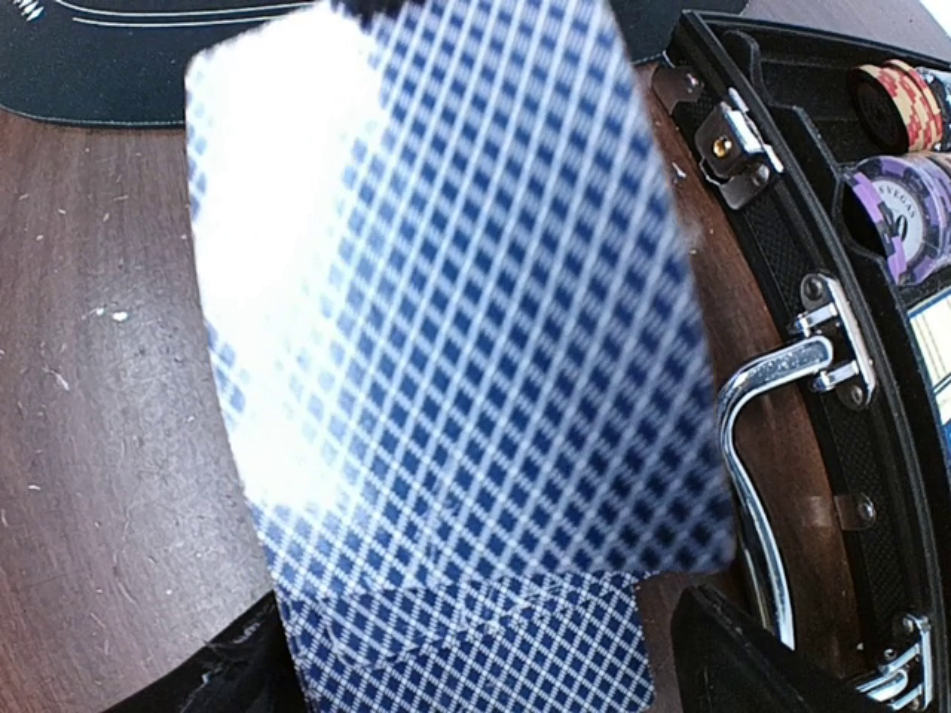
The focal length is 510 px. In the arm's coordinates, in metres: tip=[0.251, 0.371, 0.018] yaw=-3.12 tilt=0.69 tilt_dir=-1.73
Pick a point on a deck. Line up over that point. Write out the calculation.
Deck: pixel (491, 661)
Where the gripper would land: (490, 623)
Gap right in the picture ≈ -0.003 m
Gap up in the picture ≈ -0.001 m
Picture right, in the arm's axes = (cos(yaw), sin(yaw)) = (cos(-3.12), sin(-3.12)) = (-1.000, -0.022)
Picture up, in the arm's axes = (-sin(yaw), cos(yaw)) = (0.022, -1.000)
Move = gap right · picture right + gap up · picture up = -0.003 · (-1.000, -0.022) + (-0.001) · (0.022, -1.000) = (0.003, 0.001) m
Goal = tip + move = (0.251, 0.371) + (0.003, 0.001) = (0.254, 0.372) m
Distance to move = √(0.003² + 0.001²) = 0.003 m
Already lined up (within 0.02 m)? 0.003 < 0.02, so yes
